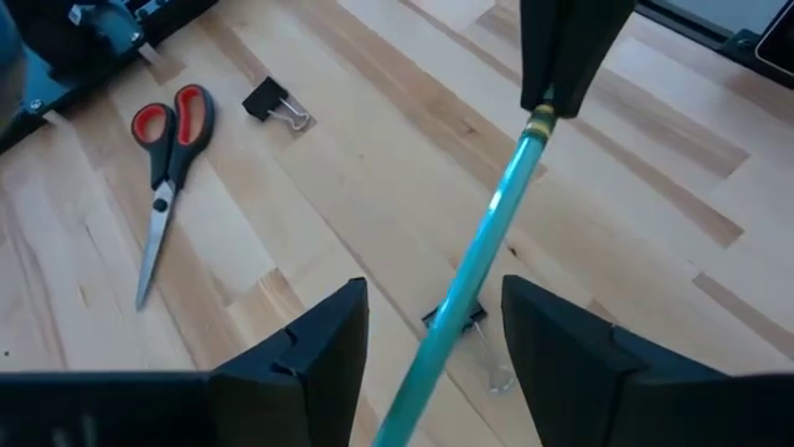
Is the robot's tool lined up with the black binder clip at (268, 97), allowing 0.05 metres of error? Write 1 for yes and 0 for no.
0

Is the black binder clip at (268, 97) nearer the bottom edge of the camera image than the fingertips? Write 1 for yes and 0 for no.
0.

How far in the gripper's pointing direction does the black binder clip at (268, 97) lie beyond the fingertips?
Around 9.8 inches forward.

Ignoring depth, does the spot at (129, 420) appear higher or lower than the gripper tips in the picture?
In the picture, the spot at (129, 420) appears lower than the gripper tips.

